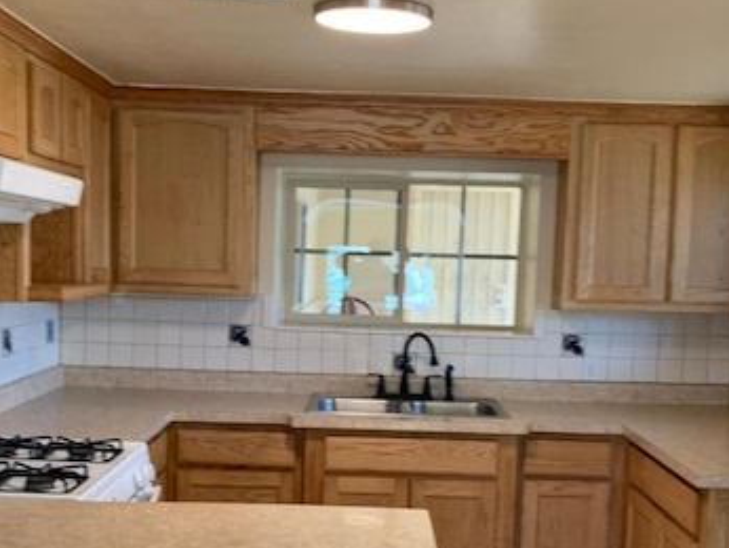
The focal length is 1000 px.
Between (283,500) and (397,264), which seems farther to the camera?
(397,264)

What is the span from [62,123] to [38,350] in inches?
43.1

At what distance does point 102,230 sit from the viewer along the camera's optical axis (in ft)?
12.7

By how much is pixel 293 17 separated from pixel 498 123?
1.44 meters

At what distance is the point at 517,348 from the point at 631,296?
0.55 metres

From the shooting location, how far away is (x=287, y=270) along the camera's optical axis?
14.4 feet

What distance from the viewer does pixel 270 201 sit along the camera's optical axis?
4.26m

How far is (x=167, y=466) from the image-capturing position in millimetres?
3702

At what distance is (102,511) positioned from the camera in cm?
222

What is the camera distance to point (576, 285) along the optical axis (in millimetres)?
3985

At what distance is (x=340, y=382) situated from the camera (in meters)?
4.26

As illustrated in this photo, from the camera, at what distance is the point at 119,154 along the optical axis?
3.95m

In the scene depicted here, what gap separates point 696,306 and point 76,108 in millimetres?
2474

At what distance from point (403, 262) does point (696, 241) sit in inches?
47.8

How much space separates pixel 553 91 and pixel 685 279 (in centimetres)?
92

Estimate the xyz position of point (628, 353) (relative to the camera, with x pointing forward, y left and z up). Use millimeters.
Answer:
(4284, -1130, -341)

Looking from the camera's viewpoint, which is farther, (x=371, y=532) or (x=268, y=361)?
(x=268, y=361)

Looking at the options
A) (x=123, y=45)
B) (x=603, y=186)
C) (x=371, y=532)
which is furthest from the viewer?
(x=603, y=186)

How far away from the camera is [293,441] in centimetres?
373

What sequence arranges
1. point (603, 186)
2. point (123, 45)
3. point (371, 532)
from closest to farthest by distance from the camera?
point (371, 532), point (123, 45), point (603, 186)

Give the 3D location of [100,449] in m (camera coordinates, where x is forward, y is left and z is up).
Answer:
(2.87, 0.78, -0.52)

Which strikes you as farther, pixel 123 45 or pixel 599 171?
pixel 599 171

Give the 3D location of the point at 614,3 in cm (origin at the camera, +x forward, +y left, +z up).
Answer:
(251, -61, 65)
